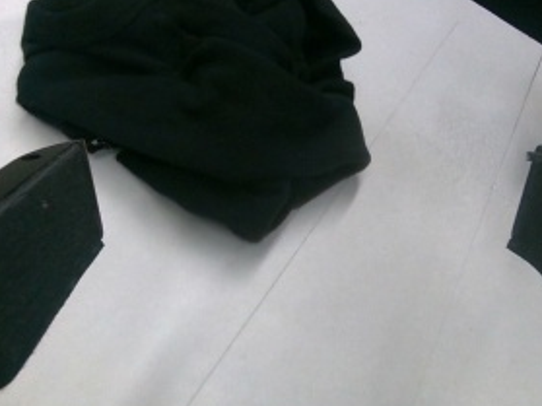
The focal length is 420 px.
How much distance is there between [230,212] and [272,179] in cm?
2.6

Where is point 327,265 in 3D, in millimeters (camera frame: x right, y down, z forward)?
(32, 35, 239)

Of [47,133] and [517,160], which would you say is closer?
[47,133]

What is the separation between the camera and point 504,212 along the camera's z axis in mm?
303

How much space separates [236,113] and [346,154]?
0.231 ft

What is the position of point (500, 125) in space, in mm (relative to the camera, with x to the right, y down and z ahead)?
(196, -66, 354)

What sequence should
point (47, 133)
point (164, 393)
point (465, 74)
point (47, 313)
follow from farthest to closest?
1. point (465, 74)
2. point (47, 133)
3. point (164, 393)
4. point (47, 313)

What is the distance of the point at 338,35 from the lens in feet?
0.851

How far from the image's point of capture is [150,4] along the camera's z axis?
9.13 inches

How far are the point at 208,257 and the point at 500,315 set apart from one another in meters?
0.181

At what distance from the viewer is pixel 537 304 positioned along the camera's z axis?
0.882 feet

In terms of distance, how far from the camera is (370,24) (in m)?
0.373

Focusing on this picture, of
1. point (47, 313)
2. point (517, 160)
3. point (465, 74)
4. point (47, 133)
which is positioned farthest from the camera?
point (465, 74)

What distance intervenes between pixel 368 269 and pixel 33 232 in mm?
203

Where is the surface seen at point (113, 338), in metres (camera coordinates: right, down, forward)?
(-0.070, 0.061, 0.190)

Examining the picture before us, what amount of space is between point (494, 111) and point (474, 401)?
0.247 m

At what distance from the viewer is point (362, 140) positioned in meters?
0.248

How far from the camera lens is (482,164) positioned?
32.3cm

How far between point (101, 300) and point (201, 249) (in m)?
0.053

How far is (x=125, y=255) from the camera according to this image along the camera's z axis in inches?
8.28

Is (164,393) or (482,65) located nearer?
(164,393)

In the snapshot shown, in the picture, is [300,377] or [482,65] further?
[482,65]

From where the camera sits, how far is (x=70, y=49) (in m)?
0.222
